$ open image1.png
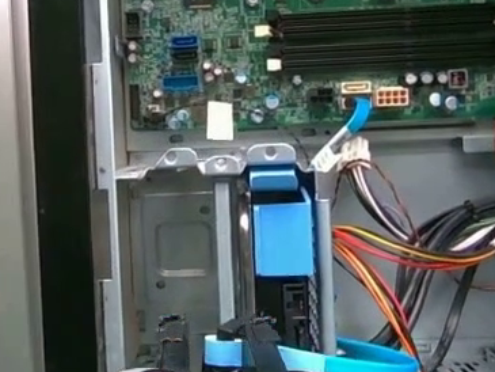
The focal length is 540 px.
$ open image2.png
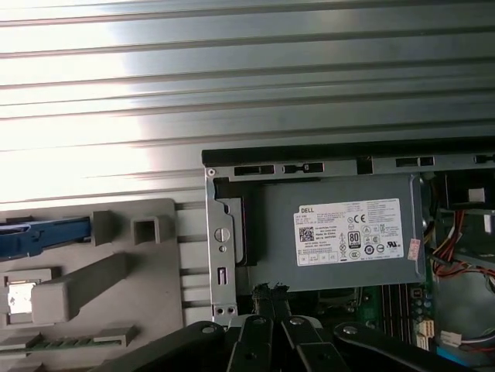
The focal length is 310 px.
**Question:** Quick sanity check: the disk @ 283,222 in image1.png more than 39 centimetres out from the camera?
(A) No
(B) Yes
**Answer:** A

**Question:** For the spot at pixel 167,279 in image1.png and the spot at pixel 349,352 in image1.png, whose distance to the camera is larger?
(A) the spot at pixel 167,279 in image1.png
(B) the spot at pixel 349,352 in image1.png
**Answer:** A

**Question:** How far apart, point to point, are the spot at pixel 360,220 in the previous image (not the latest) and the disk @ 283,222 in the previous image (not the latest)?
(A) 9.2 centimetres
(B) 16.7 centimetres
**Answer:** B

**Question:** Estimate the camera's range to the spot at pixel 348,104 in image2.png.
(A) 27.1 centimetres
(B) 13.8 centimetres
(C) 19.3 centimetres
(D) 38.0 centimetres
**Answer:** D

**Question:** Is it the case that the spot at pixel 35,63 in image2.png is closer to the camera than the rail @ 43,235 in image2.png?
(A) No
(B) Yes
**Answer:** A

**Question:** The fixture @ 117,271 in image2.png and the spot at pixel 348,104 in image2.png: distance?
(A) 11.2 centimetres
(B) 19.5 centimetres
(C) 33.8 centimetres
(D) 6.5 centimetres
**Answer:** C

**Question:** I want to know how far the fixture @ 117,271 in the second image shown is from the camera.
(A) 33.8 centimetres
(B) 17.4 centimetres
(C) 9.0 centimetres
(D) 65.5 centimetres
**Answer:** A

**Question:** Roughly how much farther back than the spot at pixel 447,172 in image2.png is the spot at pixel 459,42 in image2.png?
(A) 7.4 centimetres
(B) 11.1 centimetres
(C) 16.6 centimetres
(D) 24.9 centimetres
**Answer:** C

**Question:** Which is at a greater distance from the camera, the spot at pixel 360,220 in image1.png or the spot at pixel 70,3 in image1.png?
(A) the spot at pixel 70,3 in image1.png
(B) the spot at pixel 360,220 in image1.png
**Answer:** B

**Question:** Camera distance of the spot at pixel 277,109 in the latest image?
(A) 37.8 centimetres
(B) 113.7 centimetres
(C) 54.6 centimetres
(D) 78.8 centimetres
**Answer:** A

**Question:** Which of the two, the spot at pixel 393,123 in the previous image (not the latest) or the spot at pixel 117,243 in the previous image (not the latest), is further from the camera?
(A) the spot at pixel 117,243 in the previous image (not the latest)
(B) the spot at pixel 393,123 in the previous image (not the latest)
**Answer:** B

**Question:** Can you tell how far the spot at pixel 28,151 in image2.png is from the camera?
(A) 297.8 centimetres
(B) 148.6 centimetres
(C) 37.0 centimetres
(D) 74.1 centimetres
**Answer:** C

